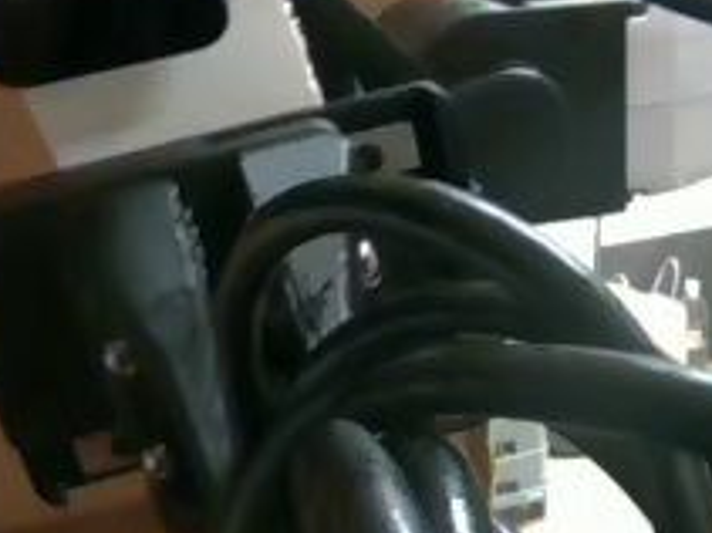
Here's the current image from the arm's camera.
Between the point at x=571, y=25 and the point at x=615, y=234, the object deeper in the scene is the point at x=615, y=234.
In terms of distance to the camera, between the point at x=568, y=123 and the point at x=204, y=207 the larger belongs to the point at x=568, y=123.
The range from the camera to the point at x=453, y=96 is 27.0 cm.
Measured from the camera, the point at x=32, y=274 is 19.3 cm away.
The camera is separated from the point at x=234, y=42 by 20.0 cm.
The real-world distance between the point at x=615, y=234 and the point at x=204, y=207 is approximately 259.8 cm.
